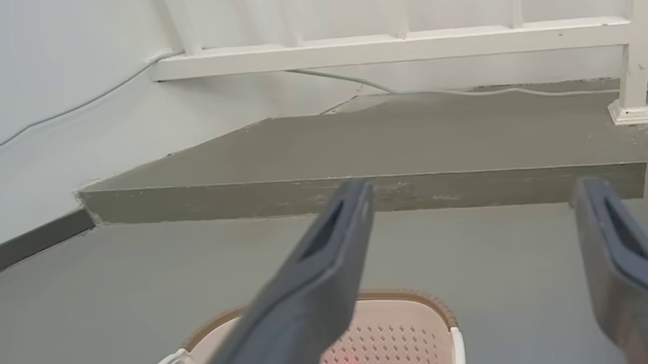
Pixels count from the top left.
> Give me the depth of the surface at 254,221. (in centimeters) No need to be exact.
approximately 98 cm
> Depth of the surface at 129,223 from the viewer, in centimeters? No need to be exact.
approximately 108 cm
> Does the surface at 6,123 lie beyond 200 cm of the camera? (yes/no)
no
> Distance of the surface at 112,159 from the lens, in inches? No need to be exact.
approximately 42 in
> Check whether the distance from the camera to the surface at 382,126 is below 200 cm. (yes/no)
yes
